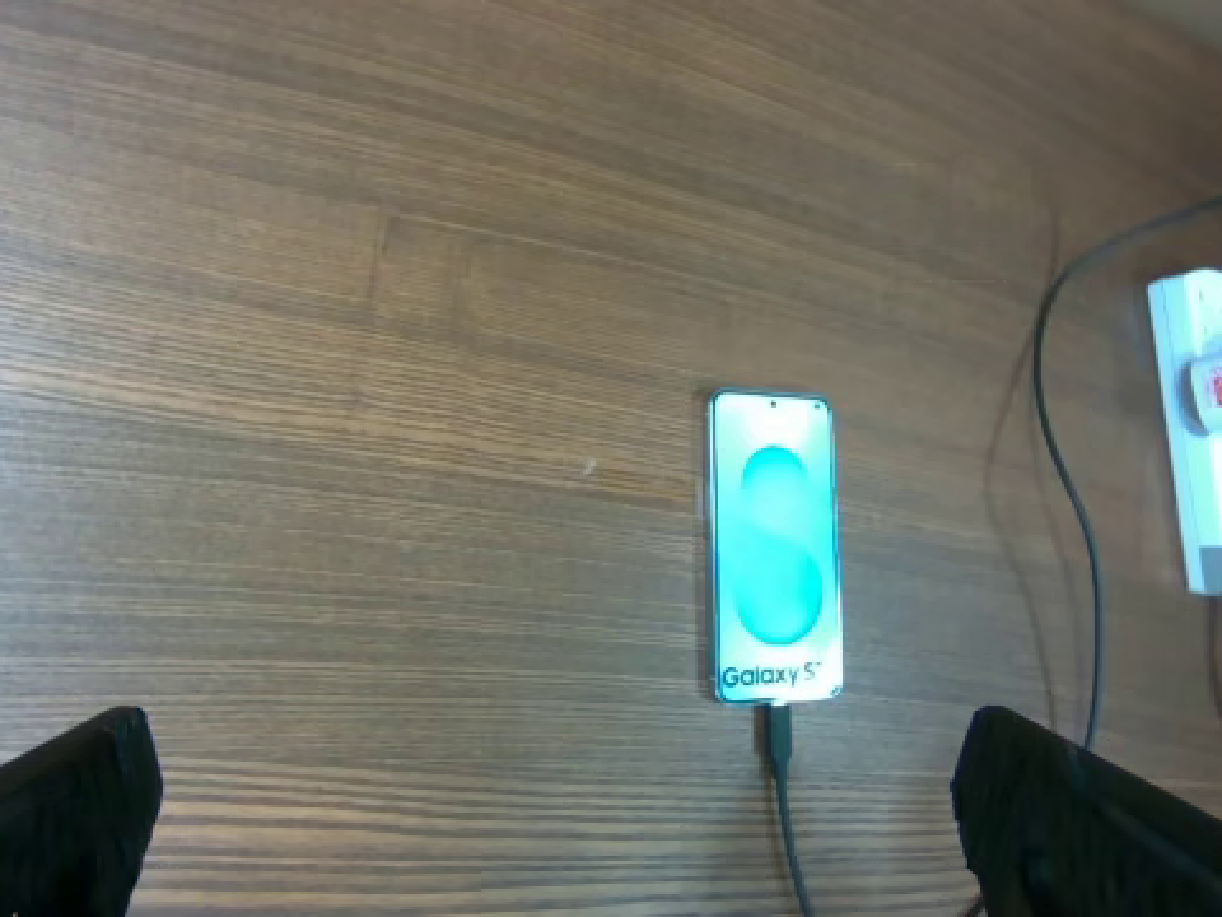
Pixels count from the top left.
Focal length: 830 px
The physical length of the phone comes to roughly 14.5 centimetres.
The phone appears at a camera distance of 39.3 centimetres.
